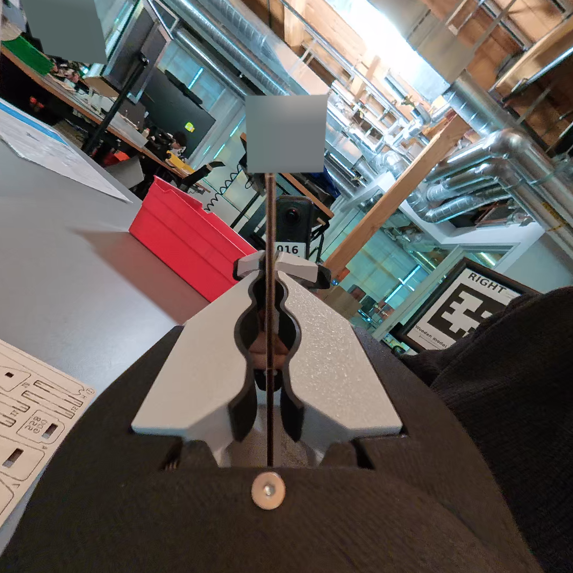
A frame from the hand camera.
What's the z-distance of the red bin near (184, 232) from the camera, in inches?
17.7 inches

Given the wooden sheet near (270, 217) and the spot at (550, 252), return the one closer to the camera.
the wooden sheet near (270, 217)

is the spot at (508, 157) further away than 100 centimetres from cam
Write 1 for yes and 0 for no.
1

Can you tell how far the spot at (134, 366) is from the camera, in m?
0.076 metres

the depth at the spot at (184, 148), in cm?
408.2 centimetres

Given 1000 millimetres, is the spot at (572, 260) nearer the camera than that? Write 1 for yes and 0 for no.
0

